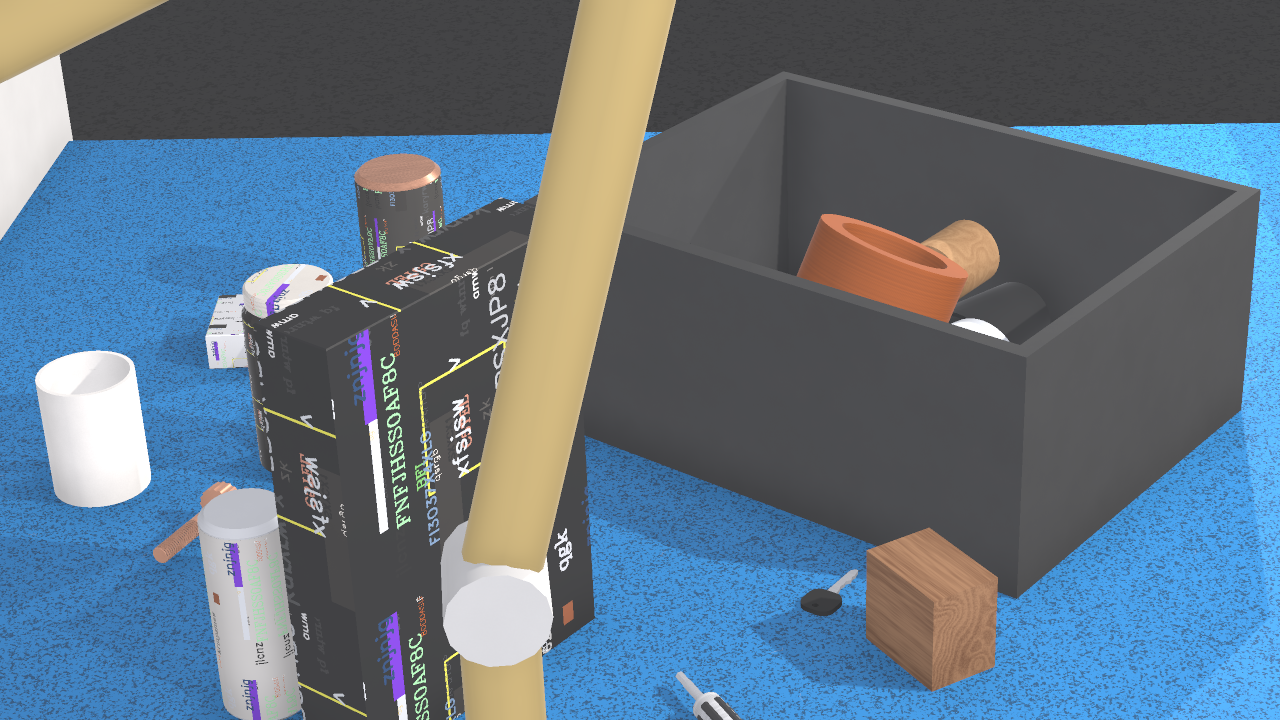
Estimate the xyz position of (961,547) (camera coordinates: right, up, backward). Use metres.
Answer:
(0.202, -0.118, -1.512)

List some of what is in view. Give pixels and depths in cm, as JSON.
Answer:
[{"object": "box", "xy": [398, 464], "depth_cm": 130.5}, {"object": "block", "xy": [931, 608], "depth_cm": 139.0}]

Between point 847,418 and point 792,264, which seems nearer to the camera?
point 847,418

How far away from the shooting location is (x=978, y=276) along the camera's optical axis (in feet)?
5.61

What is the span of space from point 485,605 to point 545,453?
0.283 ft

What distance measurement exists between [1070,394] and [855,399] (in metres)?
0.14

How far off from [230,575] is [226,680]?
0.08 metres

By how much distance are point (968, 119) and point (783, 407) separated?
31.4cm

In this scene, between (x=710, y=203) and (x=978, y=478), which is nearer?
(x=978, y=478)

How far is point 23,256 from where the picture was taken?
79.17 inches

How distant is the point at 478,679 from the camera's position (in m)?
1.23

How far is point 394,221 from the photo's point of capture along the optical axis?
5.967 ft

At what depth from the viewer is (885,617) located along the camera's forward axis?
1.44 m

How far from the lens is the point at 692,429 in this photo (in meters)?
1.63

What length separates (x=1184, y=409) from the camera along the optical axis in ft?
5.32

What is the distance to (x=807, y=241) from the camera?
1888 mm

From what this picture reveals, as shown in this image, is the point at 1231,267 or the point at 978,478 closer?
the point at 978,478

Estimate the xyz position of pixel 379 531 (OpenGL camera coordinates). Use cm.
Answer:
(-14.2, -9.3, -130.7)
